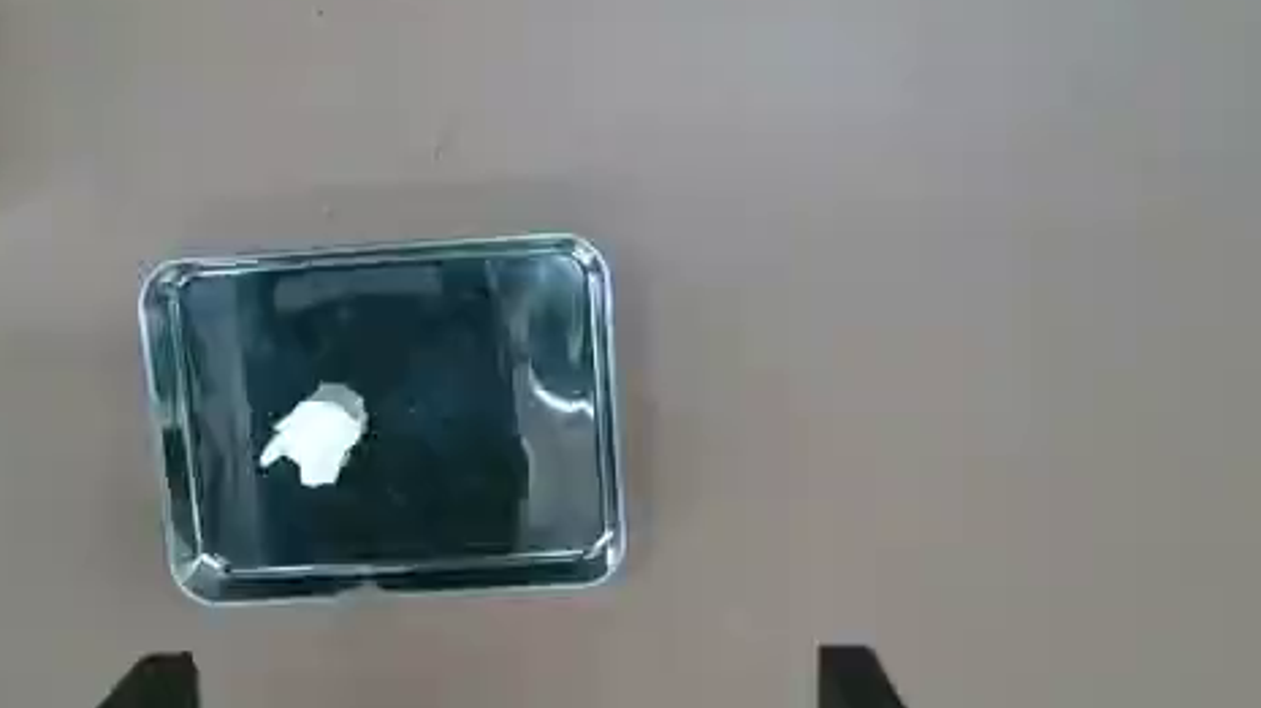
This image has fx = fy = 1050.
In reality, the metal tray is 26.4 cm wide.
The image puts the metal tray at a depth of 60.7 cm.
